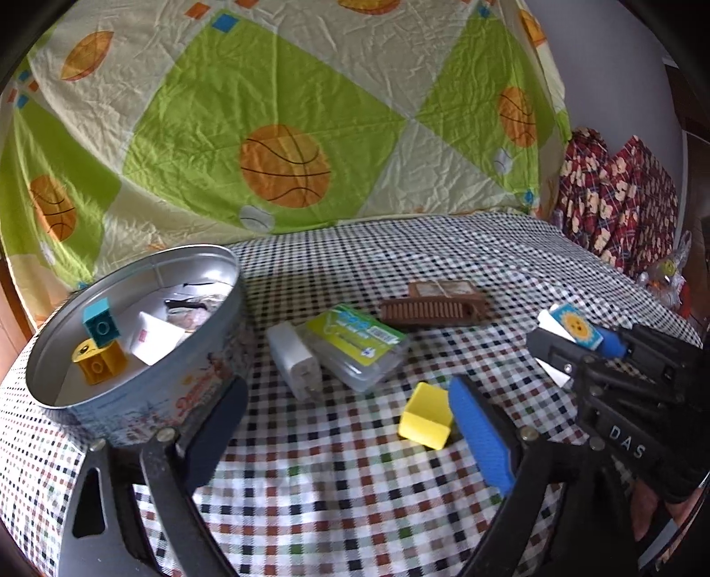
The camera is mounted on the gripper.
The depth of pixel (223, 397) is 0.088 m.
Pixel (482, 282) and pixel (251, 405) differ in depth, and the closer of them is pixel (251, 405).
The offset in depth of pixel (170, 183) relative to pixel (378, 381) is 0.174 m.
Looking through the camera, pixel (382, 262) is about 0.366 m away.
Pixel (341, 160) has a depth from the camera of 0.431 m.
